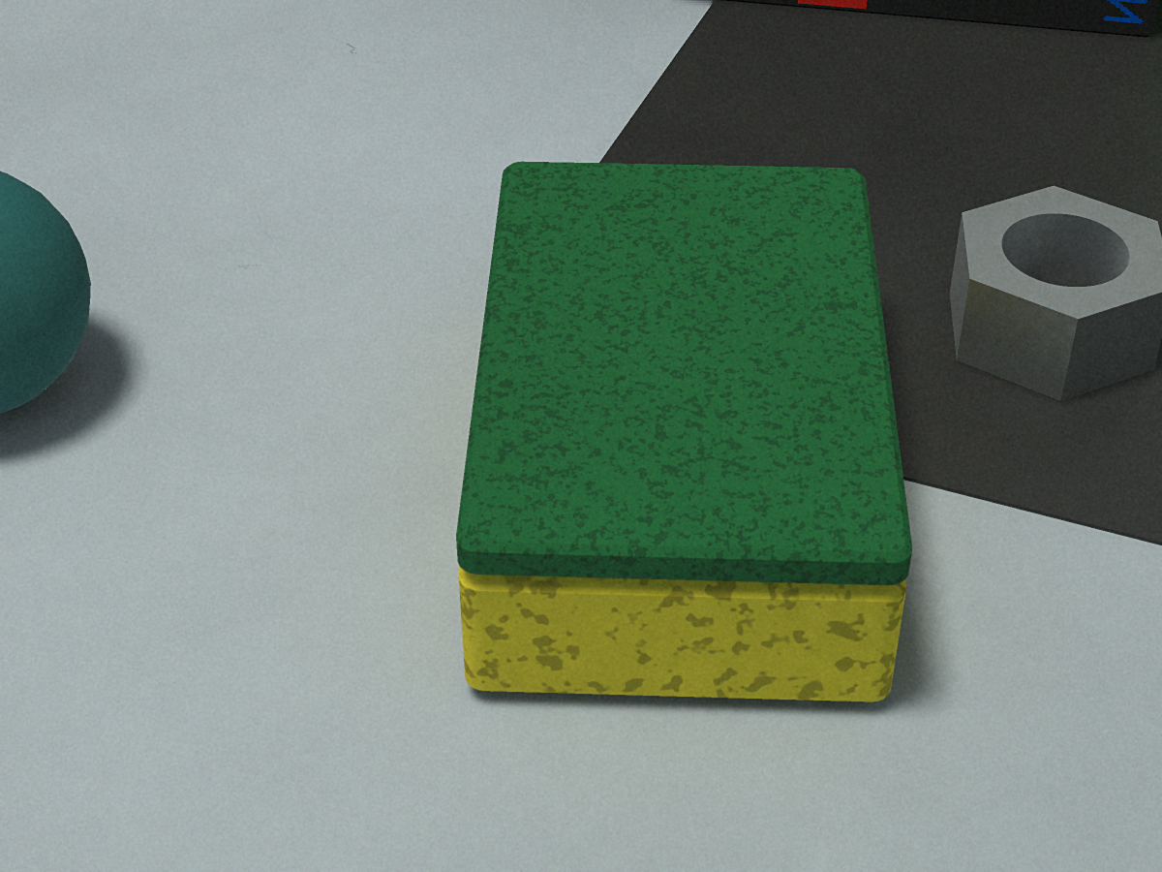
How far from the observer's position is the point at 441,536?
11.31 inches

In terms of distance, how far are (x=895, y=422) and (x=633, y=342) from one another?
0.039m

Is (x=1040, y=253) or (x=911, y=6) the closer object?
(x=1040, y=253)

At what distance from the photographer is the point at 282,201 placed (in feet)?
1.162

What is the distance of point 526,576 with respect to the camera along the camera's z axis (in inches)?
9.76

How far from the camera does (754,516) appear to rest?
247mm

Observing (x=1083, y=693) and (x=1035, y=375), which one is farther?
(x=1035, y=375)

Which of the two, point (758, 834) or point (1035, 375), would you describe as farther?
point (1035, 375)

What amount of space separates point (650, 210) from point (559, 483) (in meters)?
0.064

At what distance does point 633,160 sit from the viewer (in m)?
0.363

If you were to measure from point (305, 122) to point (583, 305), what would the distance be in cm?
11.6

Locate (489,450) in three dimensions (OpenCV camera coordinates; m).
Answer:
(-0.012, 0.002, 0.256)

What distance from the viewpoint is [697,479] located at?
0.252m

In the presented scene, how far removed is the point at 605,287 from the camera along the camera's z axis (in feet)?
0.931

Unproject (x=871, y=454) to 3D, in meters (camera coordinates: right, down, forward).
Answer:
(0.039, 0.003, 0.255)

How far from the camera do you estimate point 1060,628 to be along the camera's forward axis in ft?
0.895

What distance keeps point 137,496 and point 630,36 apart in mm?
160
